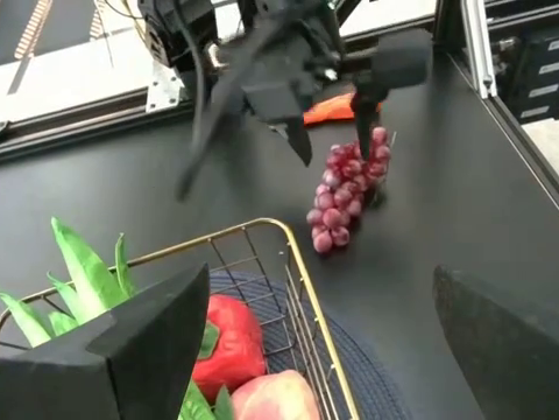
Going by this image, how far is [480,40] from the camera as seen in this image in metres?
0.462

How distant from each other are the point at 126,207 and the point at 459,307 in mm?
452

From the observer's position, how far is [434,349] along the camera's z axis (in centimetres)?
31.2

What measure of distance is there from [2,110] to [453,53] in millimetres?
2444

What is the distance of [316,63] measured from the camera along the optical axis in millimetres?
263

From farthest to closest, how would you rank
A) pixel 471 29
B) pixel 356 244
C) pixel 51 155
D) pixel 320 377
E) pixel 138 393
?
pixel 51 155 > pixel 471 29 > pixel 356 244 > pixel 320 377 > pixel 138 393

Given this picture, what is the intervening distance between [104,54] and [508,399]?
264.0cm

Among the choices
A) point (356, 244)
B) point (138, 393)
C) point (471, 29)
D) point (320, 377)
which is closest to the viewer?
point (138, 393)

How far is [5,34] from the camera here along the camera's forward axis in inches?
105.07

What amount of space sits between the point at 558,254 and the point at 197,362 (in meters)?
0.328

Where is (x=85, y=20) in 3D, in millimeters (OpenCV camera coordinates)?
(-1336, -1304, 2618)

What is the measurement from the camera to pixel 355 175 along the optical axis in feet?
1.279

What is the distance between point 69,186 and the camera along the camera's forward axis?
1.700 feet

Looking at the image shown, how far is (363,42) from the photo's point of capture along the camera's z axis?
55.2cm

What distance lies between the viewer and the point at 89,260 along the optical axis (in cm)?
23.3

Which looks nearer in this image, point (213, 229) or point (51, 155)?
point (213, 229)

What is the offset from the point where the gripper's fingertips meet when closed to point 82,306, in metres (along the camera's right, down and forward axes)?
(-0.133, 0.039, 0.122)

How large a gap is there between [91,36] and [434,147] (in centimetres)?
269.5

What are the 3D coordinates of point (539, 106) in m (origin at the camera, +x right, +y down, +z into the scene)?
(0.464, -0.184, 0.657)

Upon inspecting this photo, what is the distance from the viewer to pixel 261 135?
0.502 metres

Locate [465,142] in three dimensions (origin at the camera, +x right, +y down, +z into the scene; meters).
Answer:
(0.214, -0.077, 0.428)

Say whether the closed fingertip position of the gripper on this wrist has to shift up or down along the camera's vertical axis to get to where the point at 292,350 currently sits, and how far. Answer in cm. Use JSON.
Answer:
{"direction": "down", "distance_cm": 10.5}

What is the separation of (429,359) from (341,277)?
105mm

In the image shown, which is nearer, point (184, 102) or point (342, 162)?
point (342, 162)

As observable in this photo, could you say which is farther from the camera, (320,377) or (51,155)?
(51,155)

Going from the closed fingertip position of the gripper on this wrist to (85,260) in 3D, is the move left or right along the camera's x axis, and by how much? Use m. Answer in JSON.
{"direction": "left", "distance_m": 0.131}

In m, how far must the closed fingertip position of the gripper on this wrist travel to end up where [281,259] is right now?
0.284
